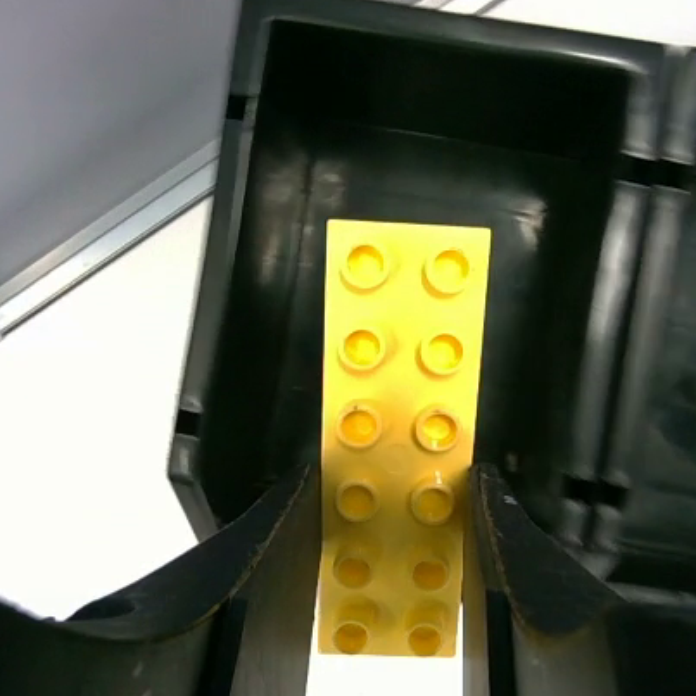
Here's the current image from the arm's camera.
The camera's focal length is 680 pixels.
What is the true length of the long yellow plastic brick, not its size in pixels? Tell me briefly.
Answer: 8.8 centimeters, roughly.
Teleop here, how wide is the long yellow plastic brick so I can set the jaws? Answer in a sentence.
Answer: It measures about 3.0 centimeters.
Range to the long yellow plastic brick? Answer in a sentence.
Answer: It's about 12.8 centimeters away.
